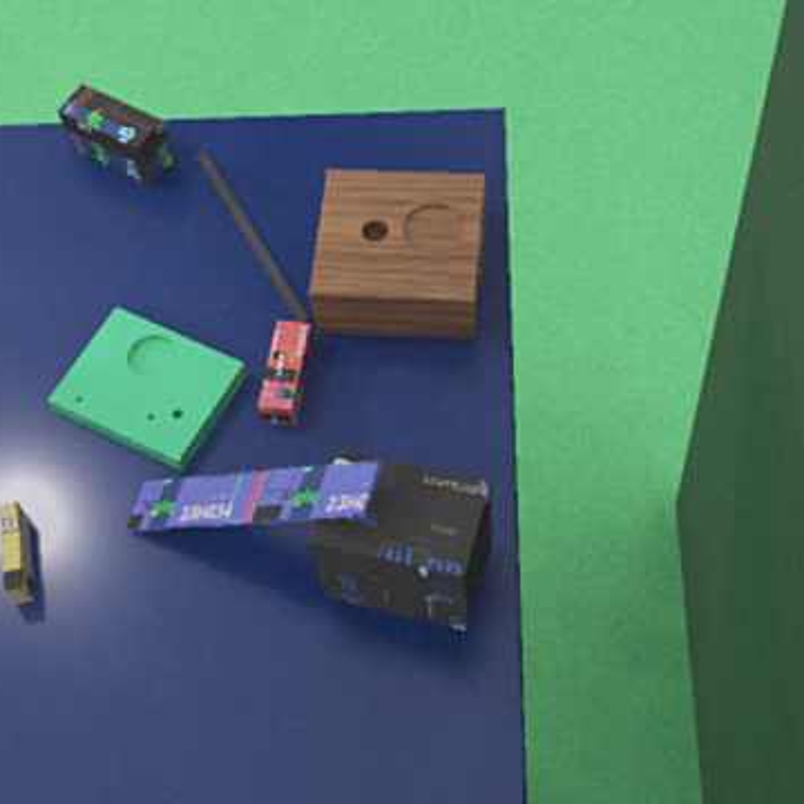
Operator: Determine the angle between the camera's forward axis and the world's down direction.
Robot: Around 30°.
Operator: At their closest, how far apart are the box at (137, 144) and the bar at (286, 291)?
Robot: Around 0.7 inches.
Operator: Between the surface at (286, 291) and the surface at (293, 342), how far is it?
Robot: Around 2.6 inches.
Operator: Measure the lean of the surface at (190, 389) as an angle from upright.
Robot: Around 90°.
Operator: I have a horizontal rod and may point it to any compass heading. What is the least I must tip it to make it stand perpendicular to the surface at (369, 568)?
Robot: Around 0°.
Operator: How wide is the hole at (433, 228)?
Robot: Around 1.9 inches.
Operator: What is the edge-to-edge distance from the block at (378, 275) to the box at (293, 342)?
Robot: Around 0.3 inches.
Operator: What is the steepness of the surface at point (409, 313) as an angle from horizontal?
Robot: Around 90°.
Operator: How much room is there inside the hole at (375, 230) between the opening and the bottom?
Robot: Around 0.7 inches.
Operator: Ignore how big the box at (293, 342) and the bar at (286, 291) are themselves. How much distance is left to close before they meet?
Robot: Around 0.5 inches.
